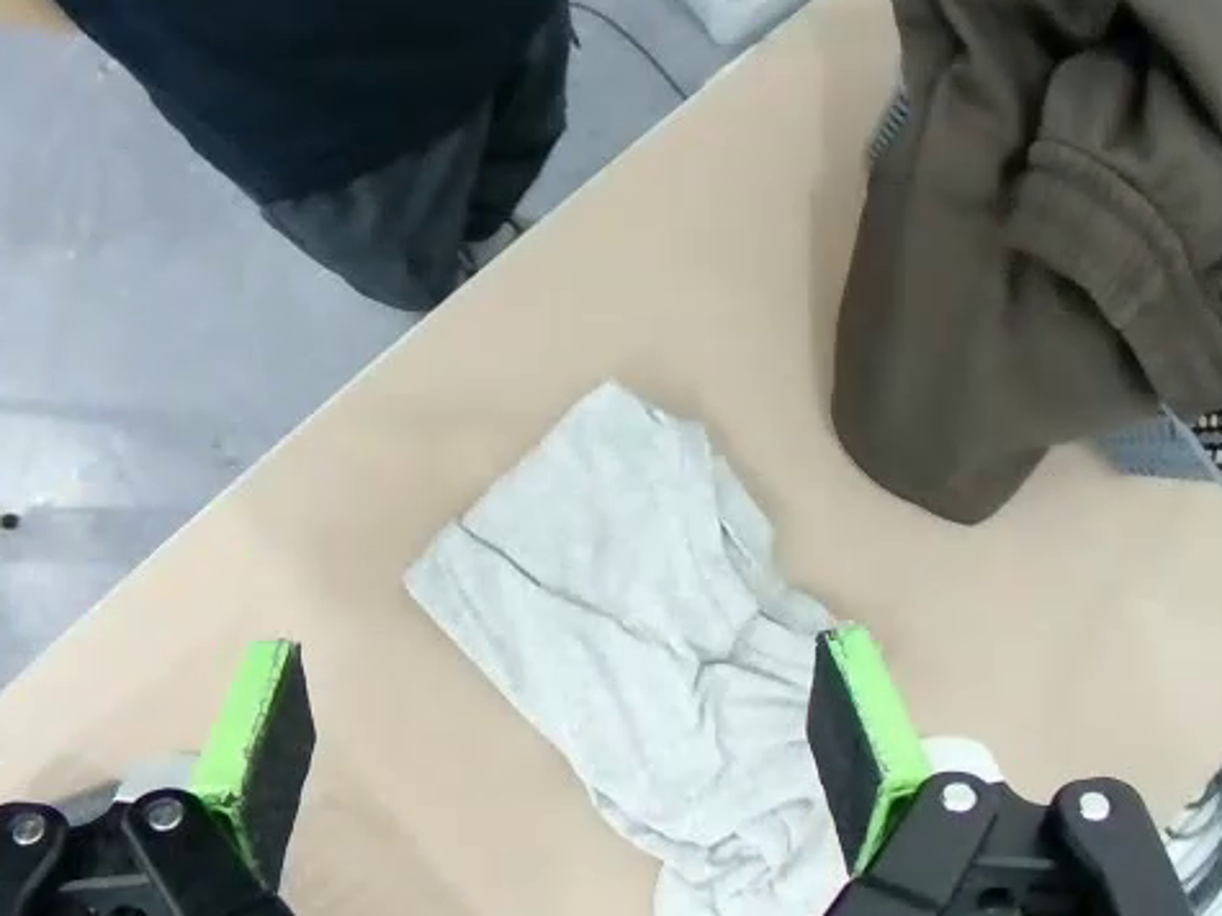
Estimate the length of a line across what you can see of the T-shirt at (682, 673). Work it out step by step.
Actual span ~ 16.4 cm
Opposite edges: (567, 759), (797, 589)
Span in pixels = sqrt((797 - 567)**2 + (759 - 589)**2) = 286 px
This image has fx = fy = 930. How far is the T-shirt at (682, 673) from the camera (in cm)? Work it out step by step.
Depth = focal length * actual span / span in pixels = 930 * 16.4 / 286 = 53.3 cm
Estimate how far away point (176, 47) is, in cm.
48.0
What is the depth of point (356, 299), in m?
1.472
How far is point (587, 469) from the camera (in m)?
0.512
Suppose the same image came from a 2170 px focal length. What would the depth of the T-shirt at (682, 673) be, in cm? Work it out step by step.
Depth = focal length * actual span / span in pixels = 2170 * 16.4 / 286 = 124.4 cm
